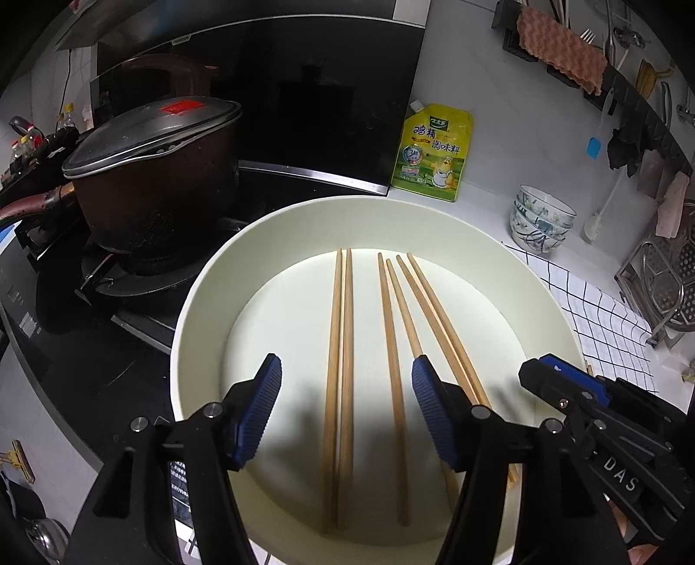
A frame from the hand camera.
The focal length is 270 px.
Input: How far is the spot at pixel (455, 237) from me, looking through this camera, in inches?
Output: I'd estimate 9.9 inches.
Input: Pick the nearer of the spot at pixel (552, 213) and the spot at pixel (490, 238).
Output: The spot at pixel (490, 238) sits closer.
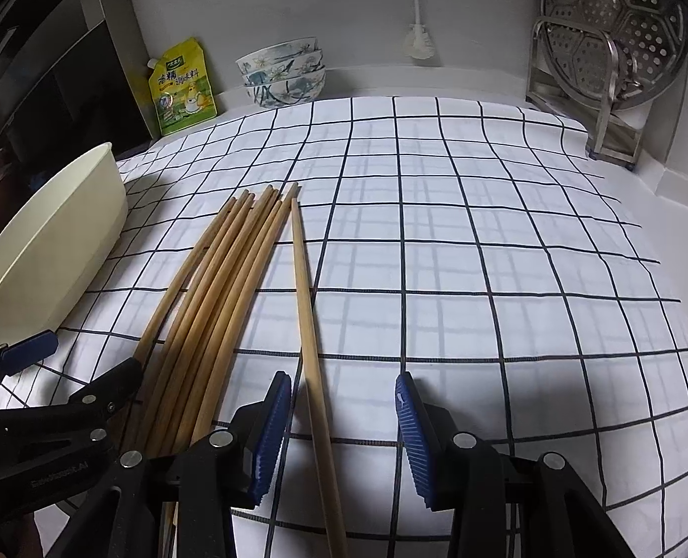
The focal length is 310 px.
Input: How far is the spot at pixel (84, 289) from me, looking through this camera, in inches?
Output: I'd estimate 7.4 inches.
Input: Pick the nearer of the spot at pixel (355, 496) and the spot at pixel (346, 162).
Output: The spot at pixel (355, 496) sits closer.
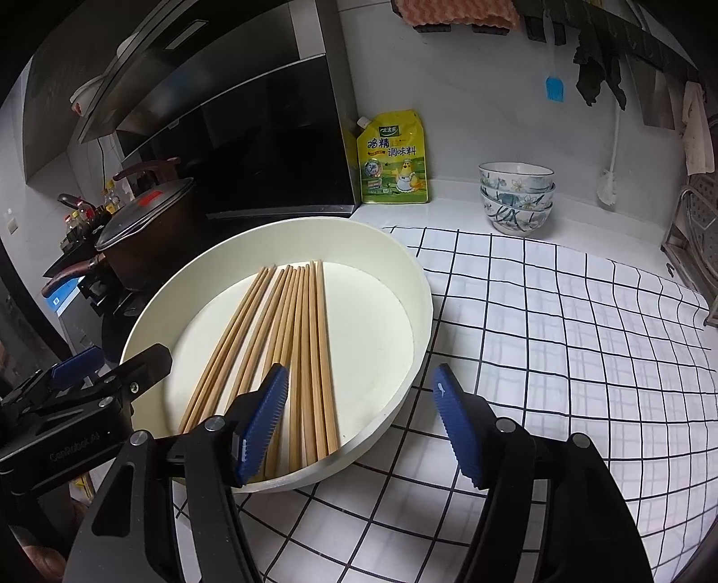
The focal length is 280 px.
Input: How far is the spot at pixel (181, 497) from me, looking through this camera, in inches?
Output: I'd estimate 6.2 inches.
Input: Pick the nearer of the spot at pixel (424, 98) and the spot at pixel (479, 417).
Output: The spot at pixel (479, 417) sits closer.
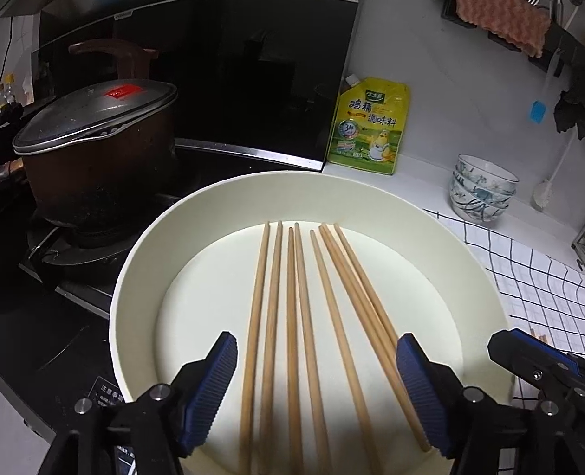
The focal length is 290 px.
Input: How far is the spot at pixel (475, 152) from me, looking through this camera, in inches?
Output: I'd estimate 18.1 inches.
Input: Pick the nearer of the spot at pixel (512, 272) and the spot at pixel (463, 284).
Output: The spot at pixel (463, 284) sits closer.
